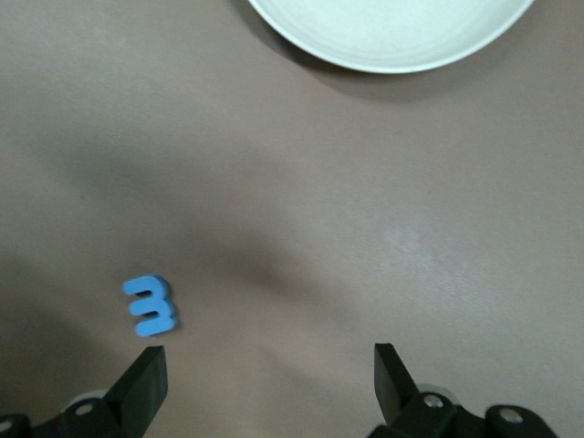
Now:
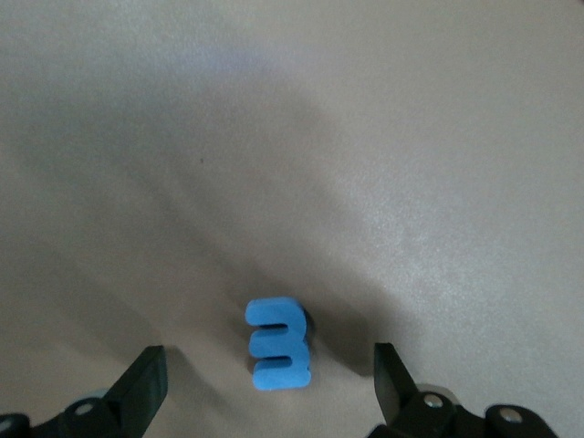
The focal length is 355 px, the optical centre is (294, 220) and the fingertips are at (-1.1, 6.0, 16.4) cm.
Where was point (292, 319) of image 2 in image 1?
[154, 287]
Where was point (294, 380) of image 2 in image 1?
[163, 327]
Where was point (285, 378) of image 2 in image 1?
[156, 326]
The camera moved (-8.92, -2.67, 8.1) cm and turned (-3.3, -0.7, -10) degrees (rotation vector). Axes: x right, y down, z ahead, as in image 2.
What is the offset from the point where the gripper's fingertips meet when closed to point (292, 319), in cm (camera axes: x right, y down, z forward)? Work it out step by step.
In image 1: (154, 287)
Lens distortion: small
Corrected for the turn = (154, 287) rotated by (3.3, 0.7, 10) degrees = (152, 241)
Shift in x = 152 - 292 = -140 px
Pixels from centre = 152 - 294 = -142 px
Depth = (focal length * move right - pixels from centre * move ahead) / shift = (355 * (-8.92) - (-142) * 8.1) / (-140) = (-3166.6 - (-1150.2)) / (-140) = -2016.4 / (-140) = 14.4 cm
Right of the camera = (x - centre x) * depth / focal length = (292 - 294) * 14.4 / 355 = -0.1 cm
Down from the camera = (y - centre y) * depth / focal length = (319 - 220) * 14.4 / 355 = 4.0 cm
From the fingertips = (right, down, depth) - fingertips = (-0.1, 4.0, 14.4) - (-1.1, 6.0, 16.4) = (1.0, -2.0, -2.0) cm
Would closing now pinch that exact spot? no
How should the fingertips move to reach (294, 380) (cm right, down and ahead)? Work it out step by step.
In image 1: (163, 327)
Lens distortion: small
Corrected for the turn = (163, 327) rotated by (3.3, 0.7, 10) degrees = (155, 281)
Shift in x = 155 - 294 = -139 px
Pixels from centre = 155 - 294 = -139 px
Depth = (focal length * move right - pixels from centre * move ahead) / shift = (355 * (-8.92) - (-139) * 8.1) / (-139) = (-3166.6 - (-1125.9)) / (-139) = -2040.7 / (-139) = 14.7 cm
Right of the camera = (x - centre x) * depth / focal length = (294 - 294) * 14.7 / 355 = 0.0 cm
Down from the camera = (y - centre y) * depth / focal length = (380 - 220) * 14.7 / 355 = 6.6 cm
From the fingertips = (right, down, depth) - fingertips = (0.0, 6.6, 14.7) - (-1.1, 6.0, 16.4) = (1.1, 0.6, -1.7) cm
Would closing now pinch that exact spot? yes
